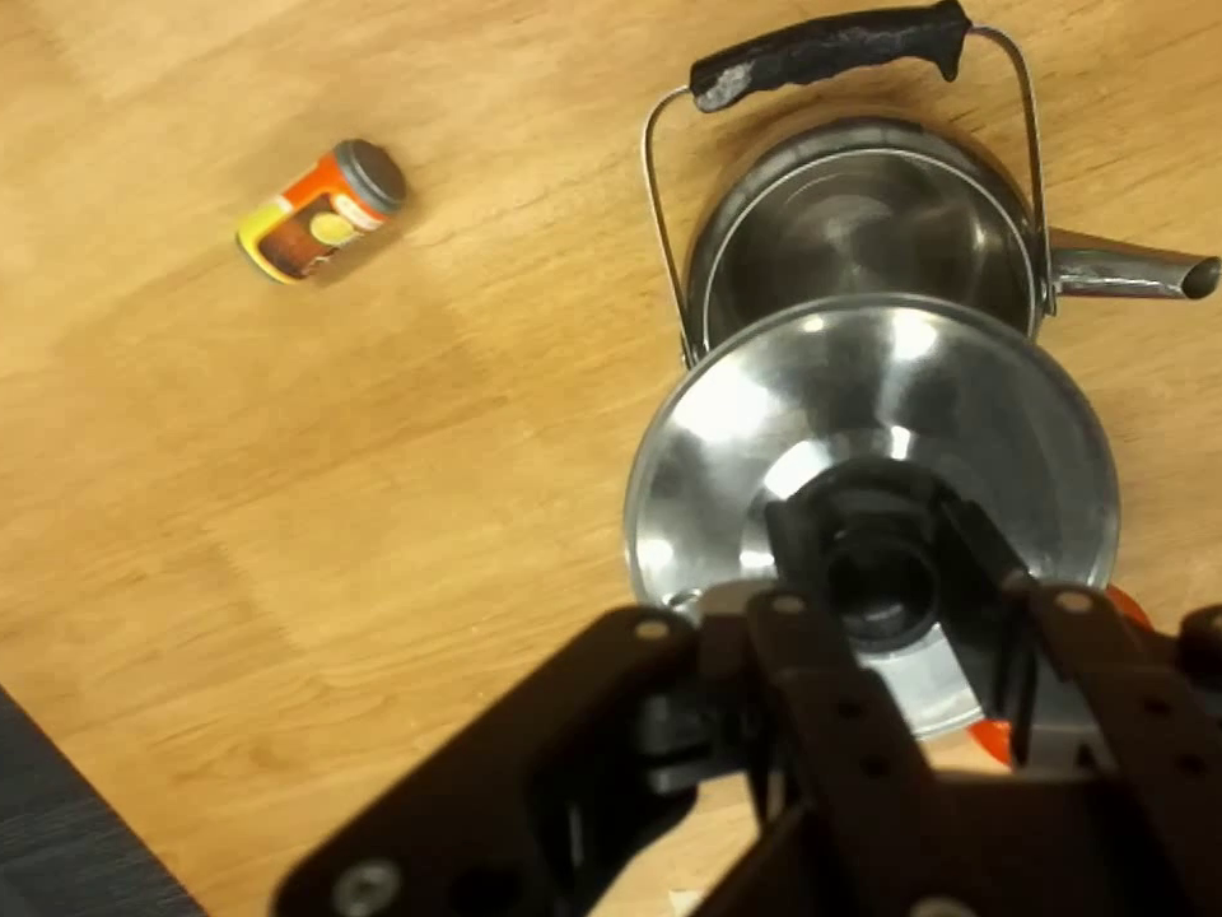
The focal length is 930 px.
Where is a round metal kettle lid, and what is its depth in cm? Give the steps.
Pixel: (983, 396)
Edge pixels: (637, 456), (1102, 434)
Size in pixels = sqrt((1102 - 637)^2 + (456 - 434)^2) = 466 px
Physical size ≈ 8.8 cm
Distance from the camera = focal length * physical size / size in pixels = 930 * 8.8 / 466 = 17.6 cm
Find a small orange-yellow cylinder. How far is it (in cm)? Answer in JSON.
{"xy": [322, 213], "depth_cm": 31.3}
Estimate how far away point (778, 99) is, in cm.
31.8
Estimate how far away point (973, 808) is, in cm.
8.9
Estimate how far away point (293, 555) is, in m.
0.408
